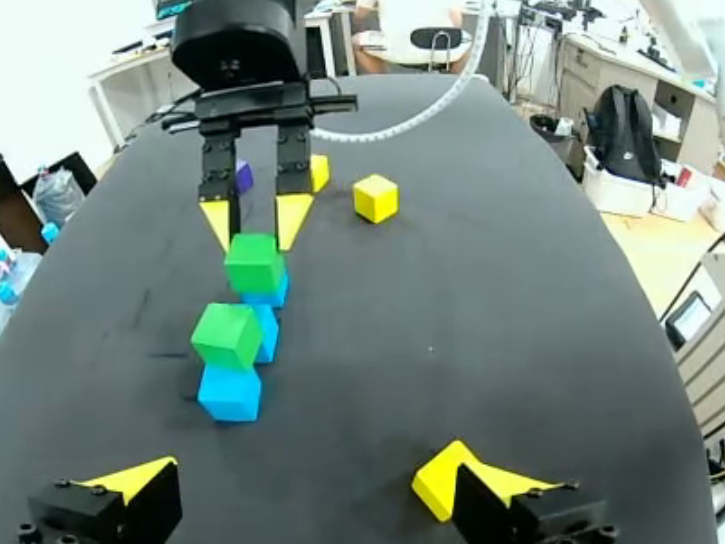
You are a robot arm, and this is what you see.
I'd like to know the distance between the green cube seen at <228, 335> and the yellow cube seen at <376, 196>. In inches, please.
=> About 7.6 inches
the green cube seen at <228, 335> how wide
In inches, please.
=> About 1.6 inches
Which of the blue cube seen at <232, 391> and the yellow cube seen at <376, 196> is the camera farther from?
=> The yellow cube
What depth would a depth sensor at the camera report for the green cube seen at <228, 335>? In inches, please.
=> About 8.4 inches
